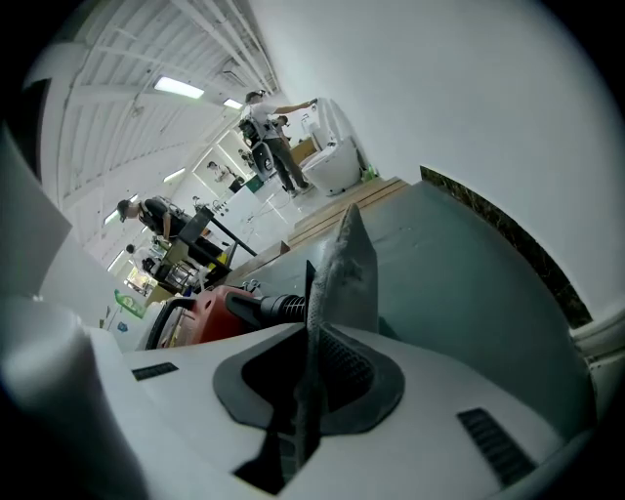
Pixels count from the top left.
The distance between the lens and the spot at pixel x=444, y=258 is 39 centimeters.
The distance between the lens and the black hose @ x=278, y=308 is 15 centimeters.
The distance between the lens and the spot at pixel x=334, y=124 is 119 centimeters.
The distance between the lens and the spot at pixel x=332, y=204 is 137 centimeters.
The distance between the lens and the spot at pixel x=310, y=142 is 214 centimeters.
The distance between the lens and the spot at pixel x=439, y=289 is 35 centimeters.
